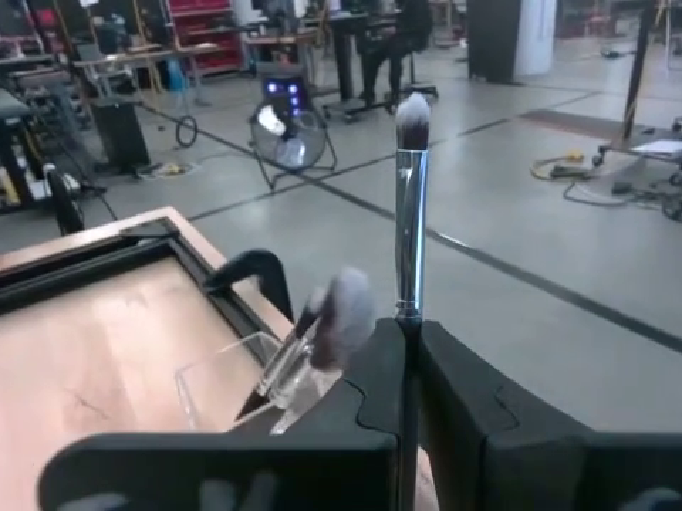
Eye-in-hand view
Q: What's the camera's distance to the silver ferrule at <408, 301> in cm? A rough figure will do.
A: About 11 cm.
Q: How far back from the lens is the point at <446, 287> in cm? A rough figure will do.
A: Maybe 193 cm.
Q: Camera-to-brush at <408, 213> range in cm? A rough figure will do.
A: Close to 11 cm.
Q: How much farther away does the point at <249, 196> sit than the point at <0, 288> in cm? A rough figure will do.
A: The point at <249, 196> is 257 cm farther back.
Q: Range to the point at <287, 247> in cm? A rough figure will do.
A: The depth is 240 cm.
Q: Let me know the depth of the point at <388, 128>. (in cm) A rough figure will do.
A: Maybe 419 cm.
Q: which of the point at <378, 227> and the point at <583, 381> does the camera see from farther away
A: The point at <378, 227> is the more distant one.
